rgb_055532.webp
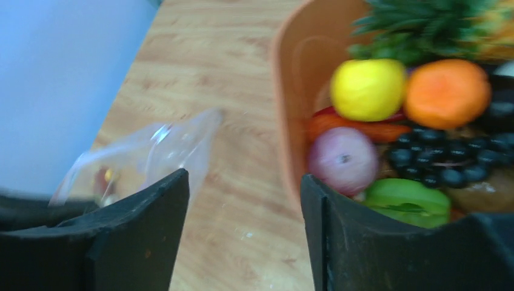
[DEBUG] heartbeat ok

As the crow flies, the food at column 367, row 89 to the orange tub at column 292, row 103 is 8 cm.
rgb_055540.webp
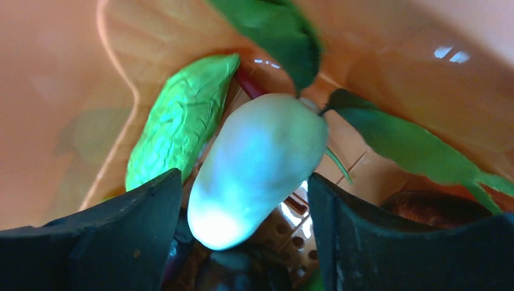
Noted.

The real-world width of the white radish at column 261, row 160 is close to 5 cm.
